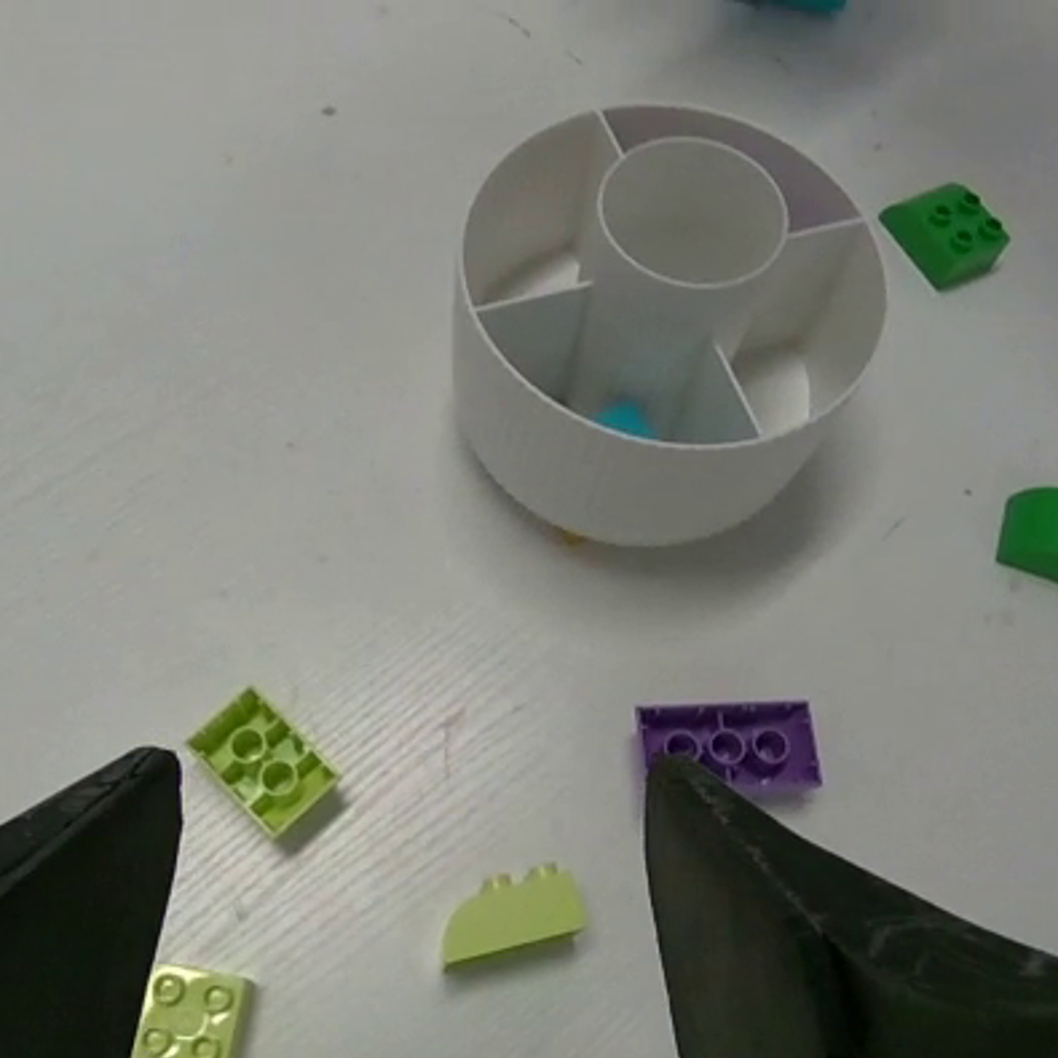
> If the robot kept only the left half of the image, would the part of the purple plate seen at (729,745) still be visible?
no
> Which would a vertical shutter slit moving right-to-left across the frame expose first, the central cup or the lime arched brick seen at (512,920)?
the central cup
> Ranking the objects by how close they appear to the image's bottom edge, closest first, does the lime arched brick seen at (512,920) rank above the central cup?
yes
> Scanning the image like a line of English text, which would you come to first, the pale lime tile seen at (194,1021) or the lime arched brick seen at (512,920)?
the pale lime tile
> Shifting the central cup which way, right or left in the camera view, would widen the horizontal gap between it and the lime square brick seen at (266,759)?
right
